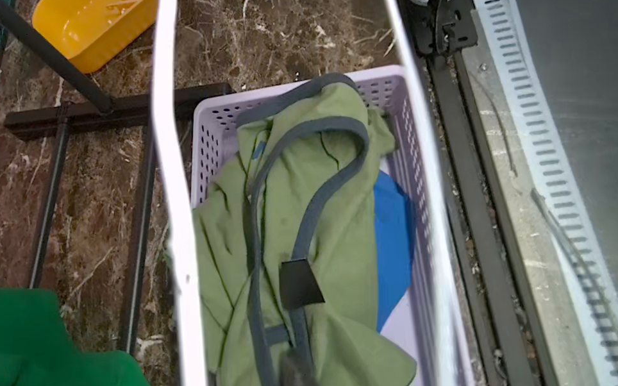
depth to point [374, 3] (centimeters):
60.7
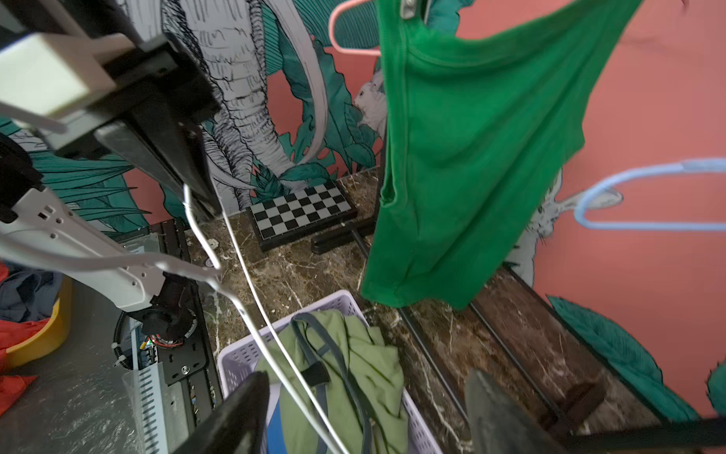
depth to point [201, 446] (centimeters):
6.7
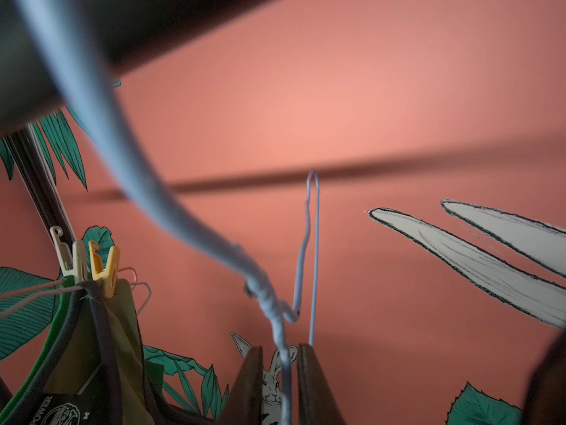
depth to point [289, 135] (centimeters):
37.8
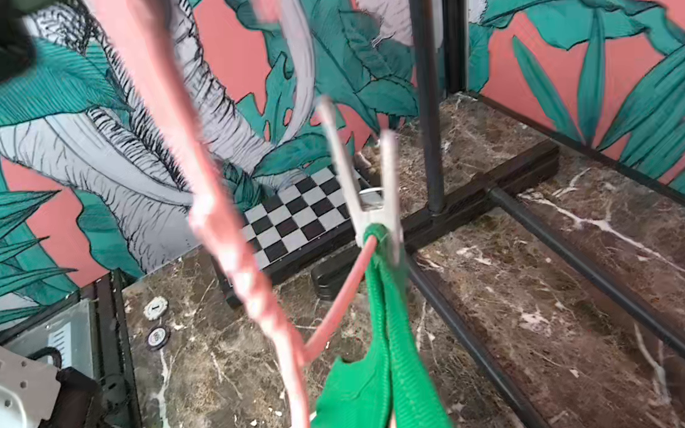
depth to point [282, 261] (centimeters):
58.7
